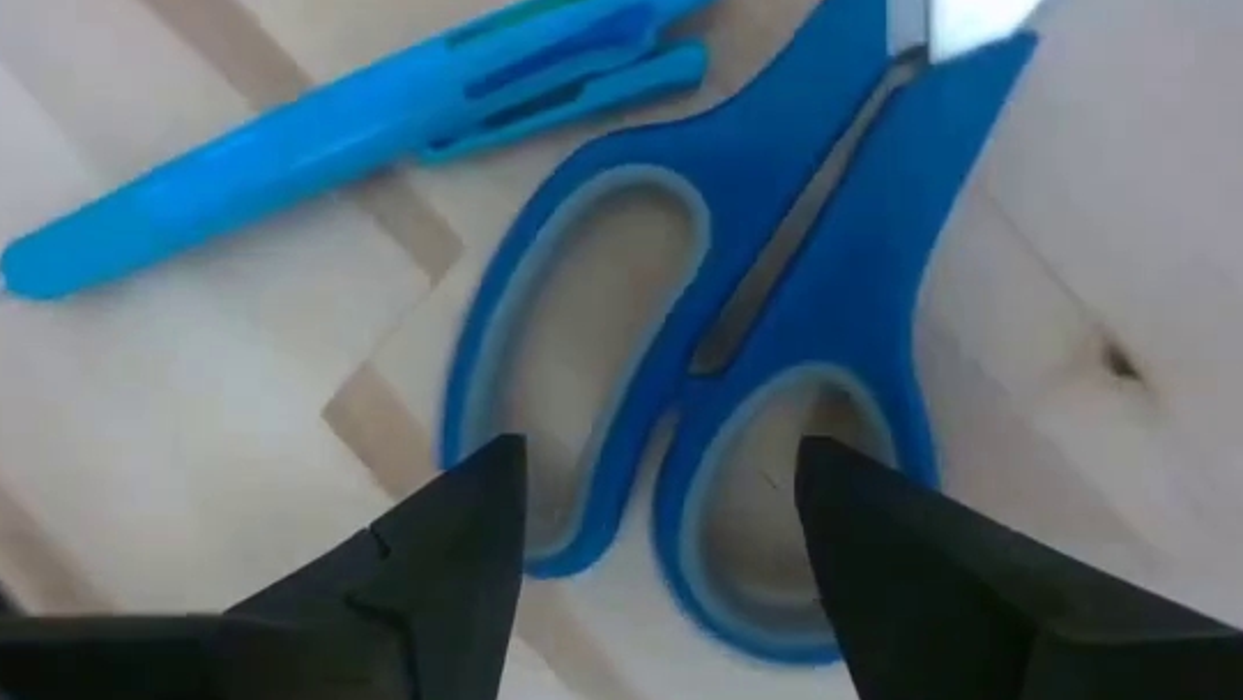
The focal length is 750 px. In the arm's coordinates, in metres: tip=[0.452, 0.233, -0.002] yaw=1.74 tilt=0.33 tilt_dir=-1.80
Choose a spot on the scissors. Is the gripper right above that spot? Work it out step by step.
Scissors: at (742, 344)
Where the gripper would land: (668, 465)
Offset right in the picture ~ 0.009 m
Offset up in the picture ~ 0.020 m
Picture right, in the arm's axes = (cos(yaw), sin(yaw)) = (cos(1.74), sin(1.74)) = (-0.168, 0.986)
Picture up, in the arm's axes = (-sin(yaw), cos(yaw)) = (-0.986, -0.168)
Move = offset right * picture right + offset up * picture up = 0.009 * (-0.168, 0.986) + 0.020 * (-0.986, -0.168) = (-0.021, 0.006) m
Goal = tip + move = (0.452, 0.233) + (-0.021, 0.006) = (0.431, 0.239) m
Distance to move = sqrt((-0.021)**2 + 0.006**2) = 0.022 m
Lined up (within 0.02 m)? 0.022 >= 0.02, so no
